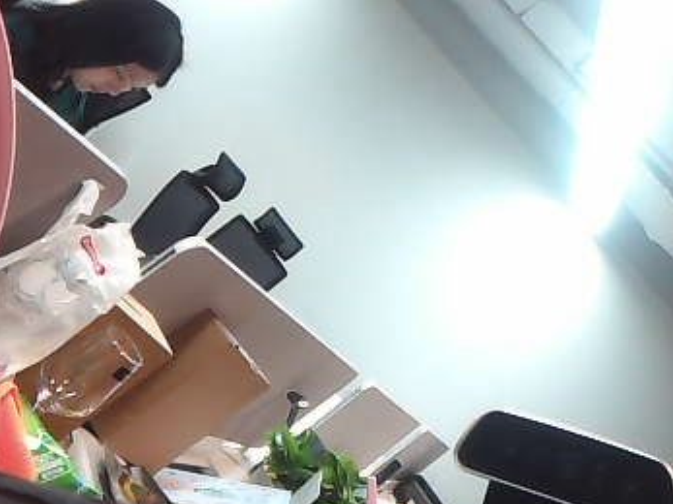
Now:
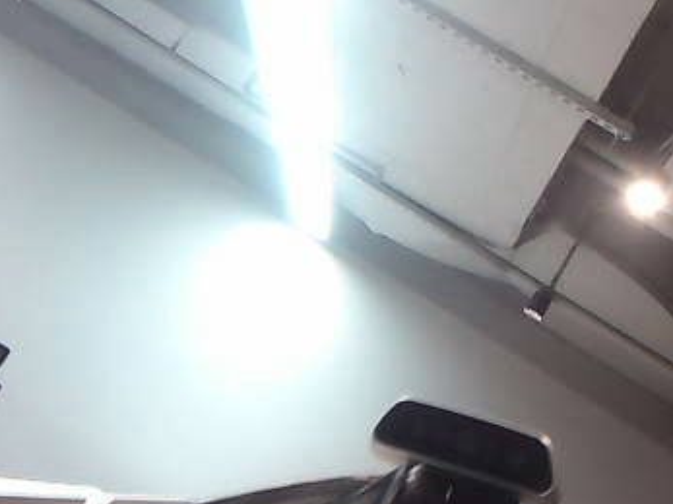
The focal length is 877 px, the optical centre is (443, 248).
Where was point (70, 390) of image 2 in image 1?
[339, 296]
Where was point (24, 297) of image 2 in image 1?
[326, 204]
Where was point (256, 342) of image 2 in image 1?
[508, 307]
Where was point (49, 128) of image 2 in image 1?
[388, 64]
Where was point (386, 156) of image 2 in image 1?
out of view
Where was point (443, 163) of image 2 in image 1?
out of view
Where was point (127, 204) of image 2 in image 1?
[432, 148]
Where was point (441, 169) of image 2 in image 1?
out of view
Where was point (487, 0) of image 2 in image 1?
out of view
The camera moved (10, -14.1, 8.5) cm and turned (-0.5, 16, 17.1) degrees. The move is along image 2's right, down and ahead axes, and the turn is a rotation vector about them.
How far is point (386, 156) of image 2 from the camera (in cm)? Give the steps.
In image 1: out of view, so can't triangulate
Depth by eye: about 418.6 cm
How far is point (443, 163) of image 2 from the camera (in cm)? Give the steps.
In image 1: out of view, so can't triangulate
Depth by eye: about 397.4 cm
